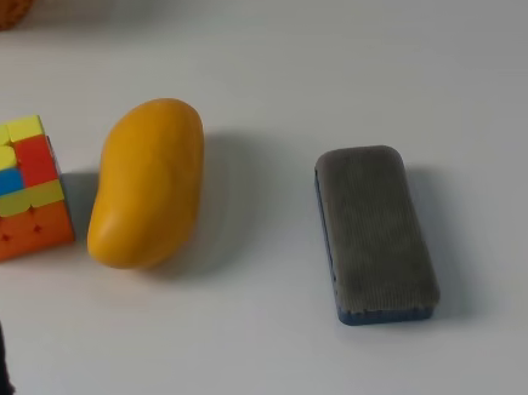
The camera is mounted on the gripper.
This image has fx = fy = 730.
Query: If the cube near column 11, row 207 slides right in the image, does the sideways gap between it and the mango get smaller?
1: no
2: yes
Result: 2
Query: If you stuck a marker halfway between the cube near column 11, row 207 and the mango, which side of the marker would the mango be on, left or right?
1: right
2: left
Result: 1
